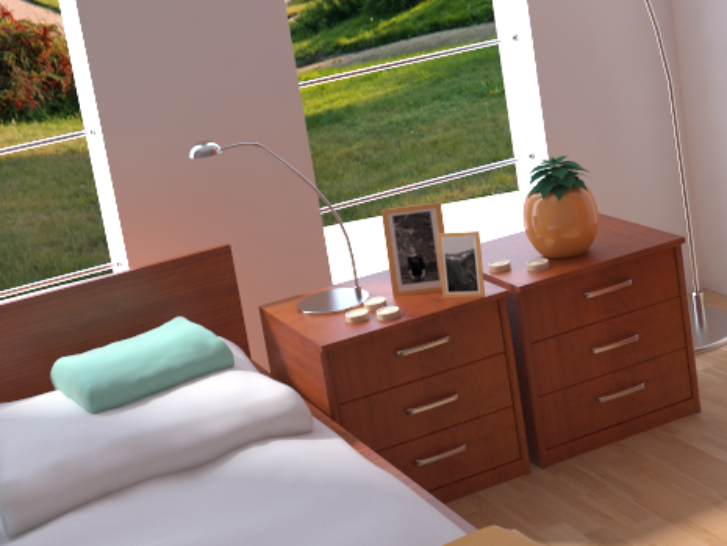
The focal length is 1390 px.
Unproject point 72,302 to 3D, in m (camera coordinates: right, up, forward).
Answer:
(-0.64, -0.06, 3.07)

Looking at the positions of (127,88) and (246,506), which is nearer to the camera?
(246,506)

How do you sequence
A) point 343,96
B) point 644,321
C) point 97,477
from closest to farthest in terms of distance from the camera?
point 97,477 → point 644,321 → point 343,96

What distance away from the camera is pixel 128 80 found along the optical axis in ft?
10.7

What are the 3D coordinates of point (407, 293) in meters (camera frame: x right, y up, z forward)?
(0.10, -0.04, 3.06)

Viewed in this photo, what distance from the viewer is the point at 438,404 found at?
9.72 feet

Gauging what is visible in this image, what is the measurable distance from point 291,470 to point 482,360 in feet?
2.07

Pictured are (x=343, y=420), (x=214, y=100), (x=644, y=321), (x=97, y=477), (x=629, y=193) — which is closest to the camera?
(x=97, y=477)

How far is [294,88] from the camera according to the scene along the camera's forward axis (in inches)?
136

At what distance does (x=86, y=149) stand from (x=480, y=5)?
166 cm

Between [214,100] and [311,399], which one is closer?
[311,399]

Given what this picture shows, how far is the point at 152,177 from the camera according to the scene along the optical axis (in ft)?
11.0

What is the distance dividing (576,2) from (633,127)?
0.40m

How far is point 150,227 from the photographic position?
3369 mm

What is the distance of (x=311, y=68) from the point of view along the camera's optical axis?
5487mm

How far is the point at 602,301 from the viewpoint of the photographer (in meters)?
3.11

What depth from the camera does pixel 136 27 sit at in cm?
326

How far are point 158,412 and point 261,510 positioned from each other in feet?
1.24

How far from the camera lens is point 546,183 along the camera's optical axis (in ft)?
10.2

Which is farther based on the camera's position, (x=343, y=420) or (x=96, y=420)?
(x=343, y=420)

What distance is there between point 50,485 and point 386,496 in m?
0.62

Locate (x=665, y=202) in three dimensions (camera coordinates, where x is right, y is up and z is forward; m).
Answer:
(0.87, 0.20, 3.98)

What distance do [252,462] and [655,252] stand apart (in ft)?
3.60
